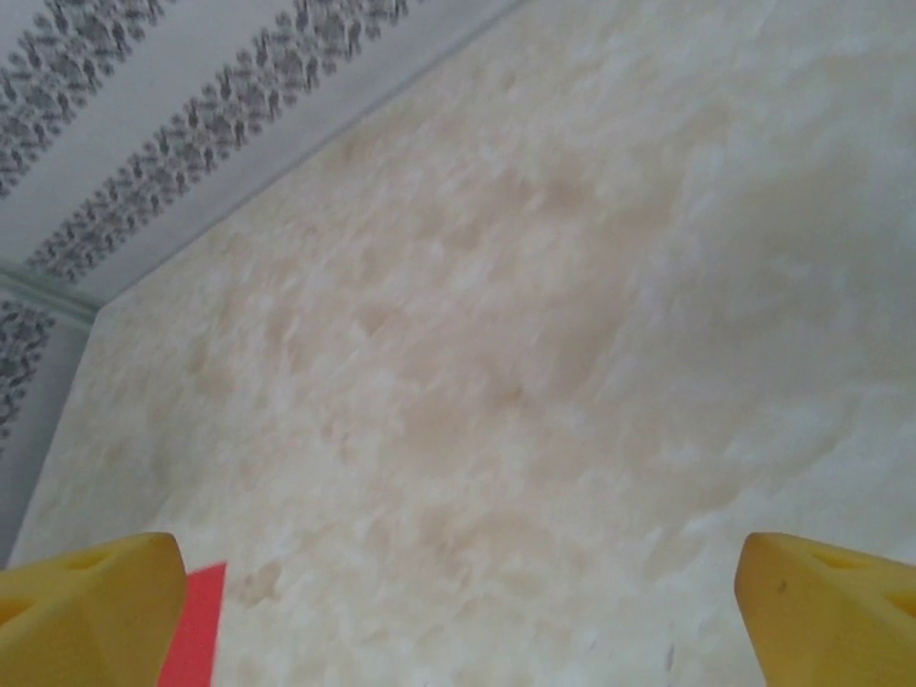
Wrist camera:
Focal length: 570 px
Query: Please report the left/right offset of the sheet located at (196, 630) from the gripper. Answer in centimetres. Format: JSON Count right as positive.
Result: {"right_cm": -18.8}
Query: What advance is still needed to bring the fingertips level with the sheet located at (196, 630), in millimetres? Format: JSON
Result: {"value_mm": 205}
